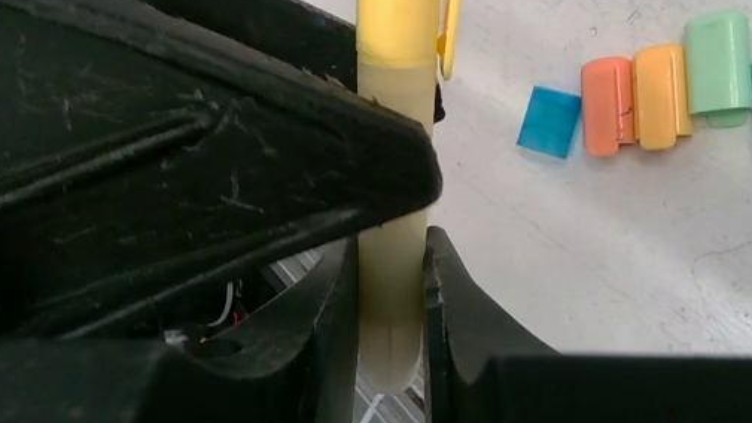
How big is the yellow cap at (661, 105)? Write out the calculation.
Actual size ≈ 4.4 cm
Endpoints: (654, 46), (666, 148)
Size in the image = √((666 - 654)² + (148 - 46)²) = 103 px
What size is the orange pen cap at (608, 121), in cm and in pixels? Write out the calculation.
Actual size ≈ 4.3 cm
Endpoints: (605, 59), (610, 155)
Size in the image = √((610 - 605)² + (155 - 59)²) = 96 px
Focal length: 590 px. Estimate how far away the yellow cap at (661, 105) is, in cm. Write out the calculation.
Distance = focal length · actual size / size in the image = 590 · 4.4 / 103 = 25.2 cm
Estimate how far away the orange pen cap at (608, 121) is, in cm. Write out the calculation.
Distance = focal length · actual size / size in the image = 590 · 4.3 / 96 = 26.4 cm
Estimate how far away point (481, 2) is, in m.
0.320
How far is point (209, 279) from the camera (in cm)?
9.1
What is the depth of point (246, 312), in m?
0.431
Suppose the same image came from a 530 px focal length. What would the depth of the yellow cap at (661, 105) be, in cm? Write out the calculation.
Distance = focal length · actual size / size in the image = 530 · 4.4 / 103 = 22.6 cm
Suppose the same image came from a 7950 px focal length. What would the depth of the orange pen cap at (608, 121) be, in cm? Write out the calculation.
Distance = focal length · actual size / size in the image = 7950 · 4.3 / 96 = 356.1 cm
